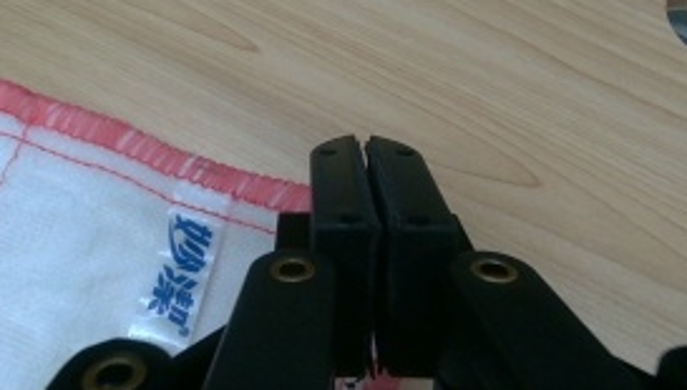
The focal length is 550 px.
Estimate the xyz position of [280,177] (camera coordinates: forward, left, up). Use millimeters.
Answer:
(159, 19, 5)

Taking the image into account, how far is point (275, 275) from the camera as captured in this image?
7.3 centimetres

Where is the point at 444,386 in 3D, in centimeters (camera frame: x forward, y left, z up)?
(8.1, -1.4, -2.7)

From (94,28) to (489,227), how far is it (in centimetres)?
14.3

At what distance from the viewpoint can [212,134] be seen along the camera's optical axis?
16.3cm

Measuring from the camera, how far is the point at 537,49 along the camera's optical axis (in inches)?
7.55

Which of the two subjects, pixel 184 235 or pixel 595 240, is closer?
pixel 184 235

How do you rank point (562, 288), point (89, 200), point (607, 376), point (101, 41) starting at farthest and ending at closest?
point (101, 41) > point (562, 288) > point (89, 200) > point (607, 376)

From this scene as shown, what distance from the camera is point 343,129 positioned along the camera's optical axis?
0.554ft

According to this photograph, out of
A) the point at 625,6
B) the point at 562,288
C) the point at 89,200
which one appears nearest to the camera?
the point at 89,200

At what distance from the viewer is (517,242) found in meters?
0.157

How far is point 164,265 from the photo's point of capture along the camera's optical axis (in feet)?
0.379

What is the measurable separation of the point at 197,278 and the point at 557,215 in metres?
0.104

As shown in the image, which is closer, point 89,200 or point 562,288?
point 89,200

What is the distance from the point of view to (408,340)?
3.29 inches

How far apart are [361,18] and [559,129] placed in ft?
0.249

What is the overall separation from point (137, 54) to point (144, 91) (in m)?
0.016

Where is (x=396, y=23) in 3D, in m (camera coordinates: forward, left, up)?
(0.191, -0.018, 0.060)

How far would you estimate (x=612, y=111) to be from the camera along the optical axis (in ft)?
0.597

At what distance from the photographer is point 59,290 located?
0.345 ft

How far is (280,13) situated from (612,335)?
14.1 centimetres

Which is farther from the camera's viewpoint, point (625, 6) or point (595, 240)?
point (625, 6)
